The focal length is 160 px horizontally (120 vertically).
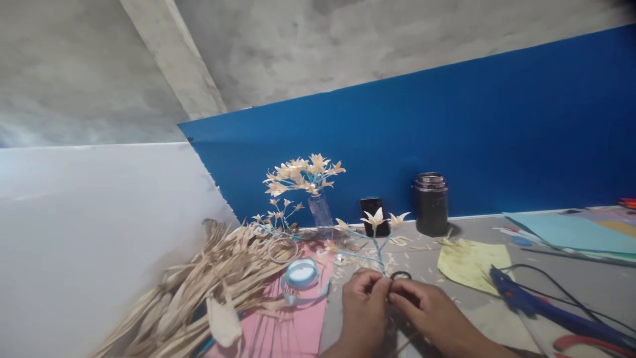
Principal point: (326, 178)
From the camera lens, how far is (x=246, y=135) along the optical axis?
487 millimetres

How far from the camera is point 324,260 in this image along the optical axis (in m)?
0.445

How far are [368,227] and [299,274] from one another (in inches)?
10.34

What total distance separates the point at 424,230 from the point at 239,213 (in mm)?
681

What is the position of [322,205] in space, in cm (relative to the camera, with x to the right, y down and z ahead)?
(-1.4, 11.9, 51.6)

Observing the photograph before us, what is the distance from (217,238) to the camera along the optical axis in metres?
0.498

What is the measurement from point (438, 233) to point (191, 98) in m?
2.987

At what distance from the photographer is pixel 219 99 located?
79.10 inches

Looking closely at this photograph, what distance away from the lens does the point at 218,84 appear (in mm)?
2076

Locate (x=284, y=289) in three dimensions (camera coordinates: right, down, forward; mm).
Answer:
(-102, 358, 378)

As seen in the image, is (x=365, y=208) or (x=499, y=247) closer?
(x=499, y=247)

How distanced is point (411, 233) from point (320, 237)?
30.2 cm

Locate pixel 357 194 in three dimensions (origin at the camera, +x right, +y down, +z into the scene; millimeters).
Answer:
(105, 77, 540)

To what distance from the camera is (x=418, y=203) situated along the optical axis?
1.552 ft

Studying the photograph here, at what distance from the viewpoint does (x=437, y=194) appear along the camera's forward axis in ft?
1.386

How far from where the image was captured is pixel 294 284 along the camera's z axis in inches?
14.97

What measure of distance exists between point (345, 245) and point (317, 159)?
37.1 cm

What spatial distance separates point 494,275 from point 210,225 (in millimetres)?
749

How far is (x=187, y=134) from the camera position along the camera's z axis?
50.4 centimetres
